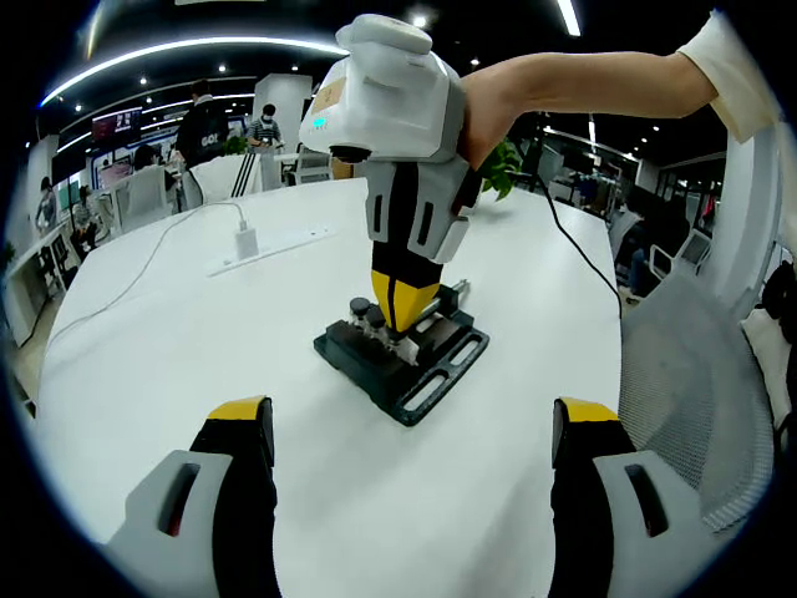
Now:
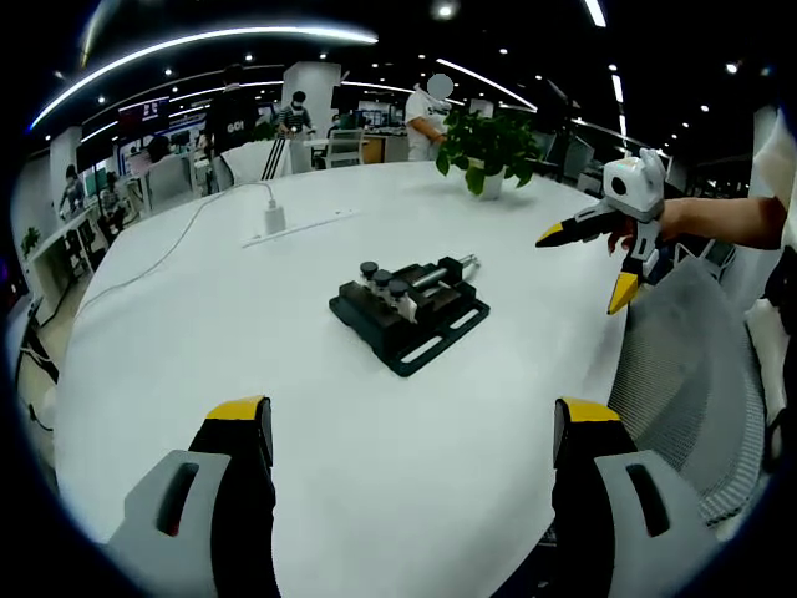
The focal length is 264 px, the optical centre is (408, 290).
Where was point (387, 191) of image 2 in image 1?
[363, 208]
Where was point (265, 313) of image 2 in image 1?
[242, 355]
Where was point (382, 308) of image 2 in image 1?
[379, 351]
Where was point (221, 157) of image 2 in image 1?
[190, 173]
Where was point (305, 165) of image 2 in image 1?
[275, 180]
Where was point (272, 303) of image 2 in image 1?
[248, 343]
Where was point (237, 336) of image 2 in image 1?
[213, 385]
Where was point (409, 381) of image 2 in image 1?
[414, 430]
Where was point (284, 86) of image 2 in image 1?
[255, 99]
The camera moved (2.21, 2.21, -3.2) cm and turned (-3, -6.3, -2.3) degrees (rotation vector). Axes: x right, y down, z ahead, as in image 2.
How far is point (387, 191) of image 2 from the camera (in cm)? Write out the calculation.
Match in image 1: (363, 208)
Lens distortion: small
Corrected for the turn = (363, 208) rotated by (3, 6.3, 2.3) degrees = (396, 192)
Shift in x = 396 − 387 = 9 px, too small to triangulate
Estimated depth ≈ 77.2 cm
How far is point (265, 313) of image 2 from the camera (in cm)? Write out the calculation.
Match in image 1: (242, 355)
Lens distortion: too large to triangulate
Estimated depth ≈ 28.6 cm
